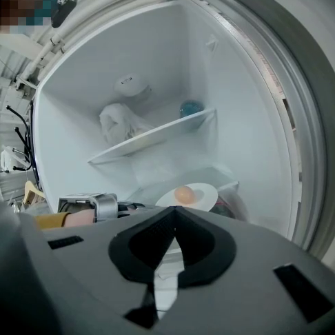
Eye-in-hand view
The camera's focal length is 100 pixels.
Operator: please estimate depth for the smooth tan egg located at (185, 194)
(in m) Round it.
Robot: Around 0.23 m.
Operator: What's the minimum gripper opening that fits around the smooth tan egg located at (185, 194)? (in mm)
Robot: Probably around 48 mm.
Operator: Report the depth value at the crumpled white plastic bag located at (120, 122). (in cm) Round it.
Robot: Around 36 cm.
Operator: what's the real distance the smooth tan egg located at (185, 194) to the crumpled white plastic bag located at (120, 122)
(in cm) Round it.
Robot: Best guess: 34 cm.
